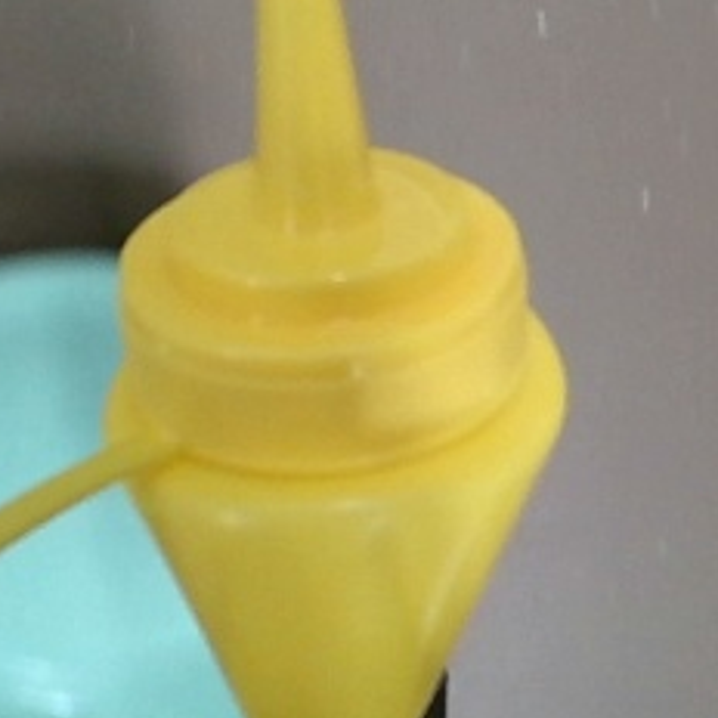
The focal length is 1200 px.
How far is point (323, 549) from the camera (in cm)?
10.1
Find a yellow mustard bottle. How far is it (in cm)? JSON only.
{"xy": [345, 369], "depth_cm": 9.5}
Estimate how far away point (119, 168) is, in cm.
34.2
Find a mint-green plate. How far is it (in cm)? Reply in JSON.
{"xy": [63, 663], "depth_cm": 41.8}
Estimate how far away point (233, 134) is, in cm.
34.4
